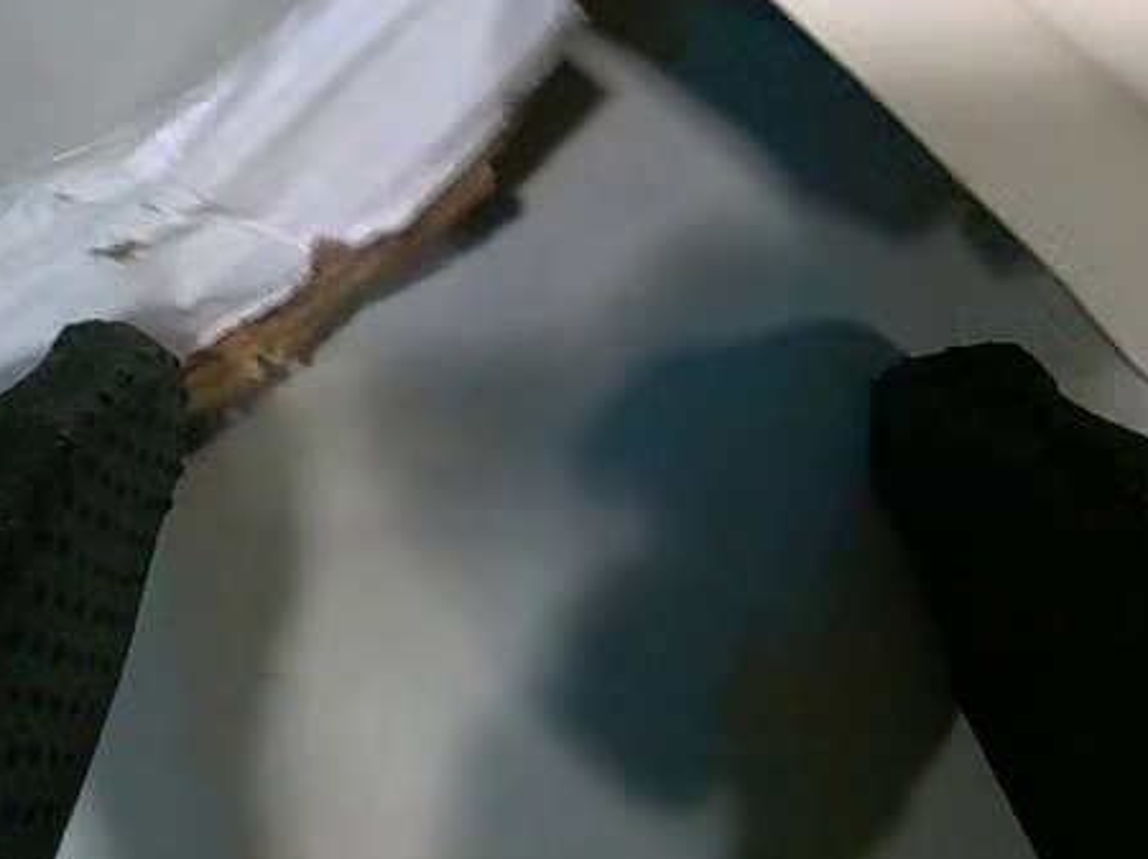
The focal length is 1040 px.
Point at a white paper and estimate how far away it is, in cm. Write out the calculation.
Location: (182, 228)
Edges: (79, 152), (195, 344)
Apparent span = √((195 − 79)² + (344 − 152)²) = 224 px
Physical span ≈ 2.2 cm
Depth = focal length × physical span / apparent span = 1040 × 2.2 / 224 = 10.2 cm
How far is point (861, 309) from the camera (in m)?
0.103
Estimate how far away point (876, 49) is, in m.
0.070
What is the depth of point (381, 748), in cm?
8.9
